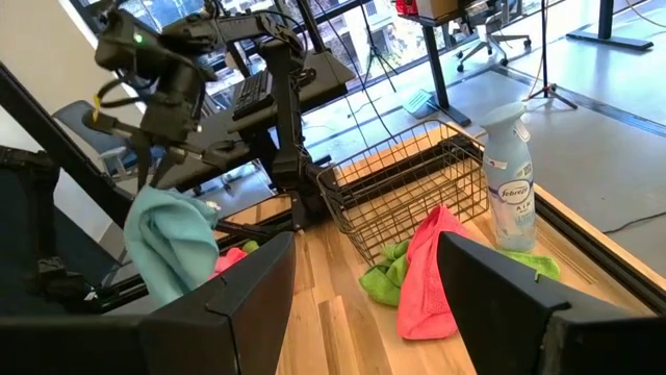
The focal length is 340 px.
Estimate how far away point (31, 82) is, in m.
2.79
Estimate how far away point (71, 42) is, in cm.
289.8
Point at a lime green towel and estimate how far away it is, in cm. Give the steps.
Location: (382, 279)
Edges: (376, 300), (391, 246)
Apparent size = √((391 - 376)² + (300 - 246)²) = 56 px
True size ≈ 9.7 cm
Distance = focal length · true size / apparent size = 340 · 9.7 / 56 = 58.9 cm
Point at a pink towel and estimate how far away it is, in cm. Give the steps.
Location: (427, 322)
Edges: (424, 338), (440, 206)
Apparent size = √((440 - 424)² + (338 - 206)²) = 133 px
True size ≈ 19.5 cm
Distance = focal length · true size / apparent size = 340 · 19.5 / 133 = 49.8 cm
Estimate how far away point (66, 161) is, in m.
0.60
